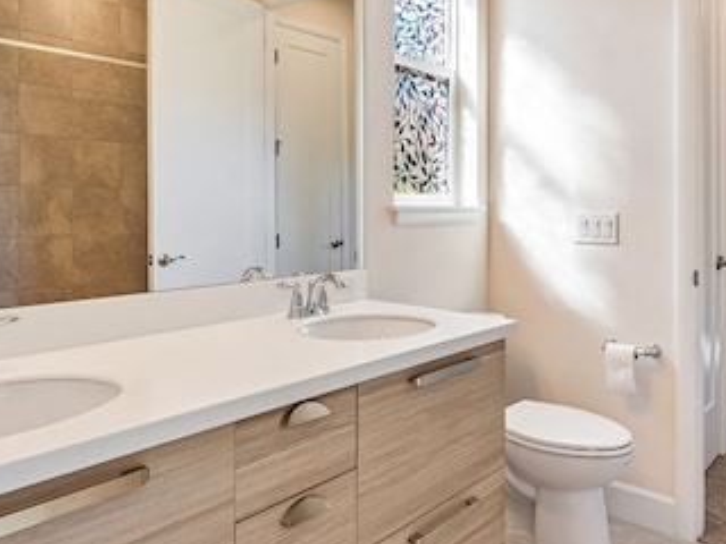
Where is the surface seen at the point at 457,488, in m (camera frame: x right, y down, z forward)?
(0.22, 0.50, 1.52)

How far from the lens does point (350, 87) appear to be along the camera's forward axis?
1995 millimetres

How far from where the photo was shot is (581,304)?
2.36 meters

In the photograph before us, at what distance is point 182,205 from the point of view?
1.60m

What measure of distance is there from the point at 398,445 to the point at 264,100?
105 centimetres

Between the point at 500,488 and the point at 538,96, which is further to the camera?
the point at 538,96

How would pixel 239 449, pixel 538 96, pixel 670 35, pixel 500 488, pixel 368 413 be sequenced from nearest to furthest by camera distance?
1. pixel 239 449
2. pixel 368 413
3. pixel 500 488
4. pixel 670 35
5. pixel 538 96

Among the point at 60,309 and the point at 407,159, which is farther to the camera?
the point at 407,159

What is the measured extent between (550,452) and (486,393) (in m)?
0.46

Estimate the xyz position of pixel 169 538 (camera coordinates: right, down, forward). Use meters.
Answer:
(-0.29, 0.39, 0.95)

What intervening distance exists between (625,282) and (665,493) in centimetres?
74

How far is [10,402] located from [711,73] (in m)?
2.74

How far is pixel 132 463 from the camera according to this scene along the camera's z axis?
898mm

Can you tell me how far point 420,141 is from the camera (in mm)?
2364

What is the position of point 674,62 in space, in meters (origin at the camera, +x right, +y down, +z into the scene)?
(1.06, -0.72, 2.03)

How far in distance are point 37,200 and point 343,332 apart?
0.87 metres

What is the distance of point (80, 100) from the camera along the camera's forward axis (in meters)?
1.36

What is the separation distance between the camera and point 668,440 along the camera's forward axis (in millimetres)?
2197

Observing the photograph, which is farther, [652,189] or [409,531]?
[652,189]

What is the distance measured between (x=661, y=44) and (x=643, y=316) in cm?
95

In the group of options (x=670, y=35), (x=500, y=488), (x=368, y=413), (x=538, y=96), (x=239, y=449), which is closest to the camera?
(x=239, y=449)

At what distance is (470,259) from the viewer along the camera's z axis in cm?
253

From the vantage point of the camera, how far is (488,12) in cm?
250
